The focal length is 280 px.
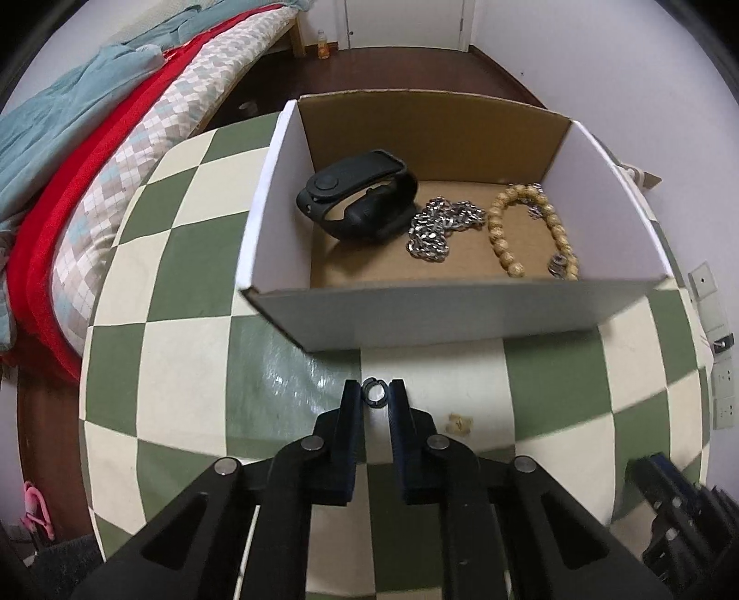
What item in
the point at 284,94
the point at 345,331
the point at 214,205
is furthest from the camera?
the point at 284,94

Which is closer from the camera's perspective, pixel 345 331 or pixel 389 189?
pixel 345 331

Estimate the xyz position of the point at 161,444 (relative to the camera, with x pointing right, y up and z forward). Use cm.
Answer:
(-12.8, -8.0, 12.3)

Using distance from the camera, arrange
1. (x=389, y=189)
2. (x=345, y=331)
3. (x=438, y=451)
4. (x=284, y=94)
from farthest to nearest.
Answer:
(x=284, y=94)
(x=389, y=189)
(x=345, y=331)
(x=438, y=451)

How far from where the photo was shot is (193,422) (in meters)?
0.130

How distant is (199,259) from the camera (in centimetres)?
16.8

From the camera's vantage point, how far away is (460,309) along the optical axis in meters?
0.097

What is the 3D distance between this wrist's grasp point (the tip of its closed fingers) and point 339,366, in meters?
0.021

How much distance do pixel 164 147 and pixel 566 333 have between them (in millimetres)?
512

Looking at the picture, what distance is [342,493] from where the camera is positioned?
0.198 ft

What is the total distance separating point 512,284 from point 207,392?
15.7 cm

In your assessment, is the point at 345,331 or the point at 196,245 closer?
the point at 345,331

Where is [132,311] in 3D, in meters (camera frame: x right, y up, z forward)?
(-0.180, 0.001, 0.156)

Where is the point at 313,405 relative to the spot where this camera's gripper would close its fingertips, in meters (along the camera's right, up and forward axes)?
(-0.029, -0.011, 0.003)

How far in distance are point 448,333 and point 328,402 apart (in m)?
0.067

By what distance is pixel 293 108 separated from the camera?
11.6 cm

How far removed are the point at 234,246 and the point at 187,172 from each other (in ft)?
0.438

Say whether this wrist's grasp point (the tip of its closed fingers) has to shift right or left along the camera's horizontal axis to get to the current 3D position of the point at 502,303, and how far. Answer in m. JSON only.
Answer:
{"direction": "right", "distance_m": 0.046}

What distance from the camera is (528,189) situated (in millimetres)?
166

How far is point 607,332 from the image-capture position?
0.459ft

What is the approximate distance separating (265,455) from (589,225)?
229mm

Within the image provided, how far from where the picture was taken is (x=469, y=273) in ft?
0.512

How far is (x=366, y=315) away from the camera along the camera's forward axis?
0.323 ft

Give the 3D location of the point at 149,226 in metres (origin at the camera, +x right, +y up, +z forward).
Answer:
(-0.198, 0.077, 0.185)

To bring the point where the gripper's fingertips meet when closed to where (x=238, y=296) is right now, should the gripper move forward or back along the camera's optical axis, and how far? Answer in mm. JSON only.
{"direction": "forward", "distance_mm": 26}

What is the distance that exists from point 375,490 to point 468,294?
3.96 inches

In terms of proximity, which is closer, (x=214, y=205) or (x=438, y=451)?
(x=438, y=451)
